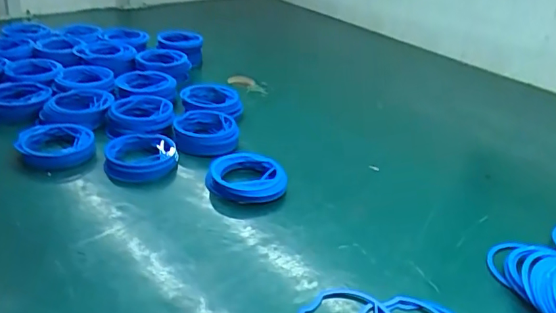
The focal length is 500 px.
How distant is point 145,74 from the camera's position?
876 mm

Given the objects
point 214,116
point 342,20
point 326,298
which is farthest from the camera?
point 342,20

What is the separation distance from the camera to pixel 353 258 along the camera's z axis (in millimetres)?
560

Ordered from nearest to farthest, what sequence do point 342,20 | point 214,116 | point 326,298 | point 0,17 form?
point 326,298 < point 214,116 < point 0,17 < point 342,20

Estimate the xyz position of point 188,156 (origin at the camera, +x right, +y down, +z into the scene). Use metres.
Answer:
(-0.133, 0.000, 0.741)

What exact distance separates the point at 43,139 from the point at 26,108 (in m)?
0.102

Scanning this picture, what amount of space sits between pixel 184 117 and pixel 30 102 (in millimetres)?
247

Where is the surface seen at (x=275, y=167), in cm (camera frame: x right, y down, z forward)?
(-0.4, 1.5, 68.5)

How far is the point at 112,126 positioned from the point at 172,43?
0.297 m

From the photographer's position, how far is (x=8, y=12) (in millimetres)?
1312

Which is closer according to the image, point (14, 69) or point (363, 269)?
point (363, 269)

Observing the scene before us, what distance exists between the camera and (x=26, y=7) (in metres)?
1.329

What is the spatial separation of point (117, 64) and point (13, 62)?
18.3 cm

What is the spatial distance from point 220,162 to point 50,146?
0.246 metres

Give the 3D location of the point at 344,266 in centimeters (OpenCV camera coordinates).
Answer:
(7.2, 12.0, 54.5)

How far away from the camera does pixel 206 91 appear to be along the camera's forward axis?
86.9 centimetres

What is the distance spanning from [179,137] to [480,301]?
459 mm

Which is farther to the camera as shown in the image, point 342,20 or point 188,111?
point 342,20

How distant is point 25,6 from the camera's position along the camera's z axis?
1.333m

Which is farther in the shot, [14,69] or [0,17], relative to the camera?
[0,17]

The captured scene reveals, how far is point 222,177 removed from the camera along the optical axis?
643 millimetres

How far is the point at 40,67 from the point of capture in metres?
0.895

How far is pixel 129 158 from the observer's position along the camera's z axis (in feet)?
2.312
